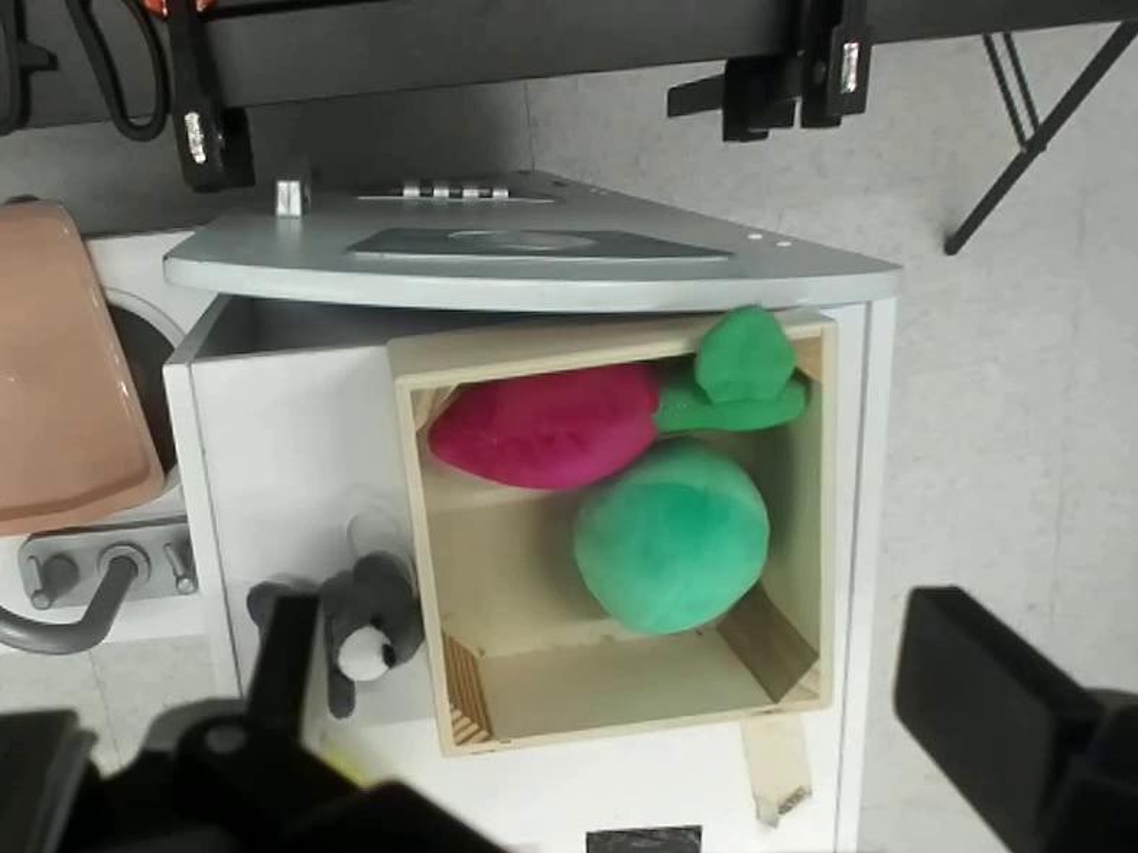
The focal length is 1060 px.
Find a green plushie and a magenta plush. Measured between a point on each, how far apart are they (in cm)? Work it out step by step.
Green plushie: at (688, 413), depth ~ 33.6 cm
Magenta plush: at (546, 430), depth ~ 33.0 cm
Difference across the image ~ 4.6 cm
Depth difference = 33.6 - 33.0 = 0.6 cm
Total distance = sqrt(difference across the image**2 + depth difference**2) = sqrt(4.6**2 + 0.6**2) = 4.6 cm
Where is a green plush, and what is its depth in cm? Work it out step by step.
Pixel: (675, 521)
Edges: (597, 600), (751, 482)
Size in pixels = sqrt((751 - 597)**2 + (600 - 482)**2) = 194 px
True size ~ 6.4 cm
Distance from the camera = focal length * true size / size in pixels = 1060 * 6.4 / 194 = 35.0 cm
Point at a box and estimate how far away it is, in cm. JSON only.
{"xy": [546, 673], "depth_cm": 39.9}
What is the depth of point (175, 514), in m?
0.791
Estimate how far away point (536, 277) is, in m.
0.317
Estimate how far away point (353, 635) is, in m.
0.373
